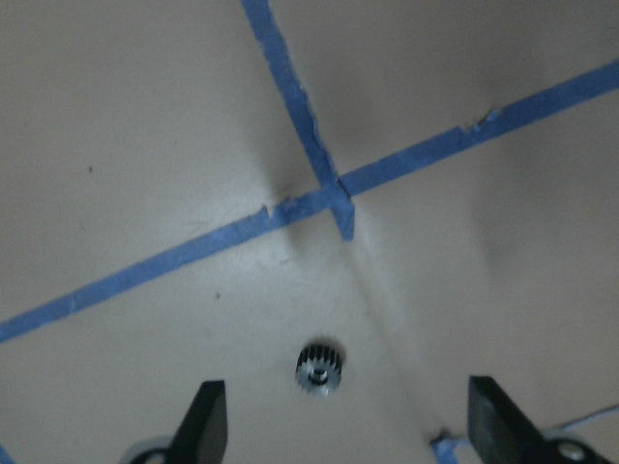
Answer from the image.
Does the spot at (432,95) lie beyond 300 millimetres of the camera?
No.
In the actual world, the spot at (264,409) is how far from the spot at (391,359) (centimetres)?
Approximately 7.1 centimetres.
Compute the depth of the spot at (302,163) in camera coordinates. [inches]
Approximately 7.2 inches.
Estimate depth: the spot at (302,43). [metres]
Approximately 0.166 metres.
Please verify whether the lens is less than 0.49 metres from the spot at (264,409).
Yes.
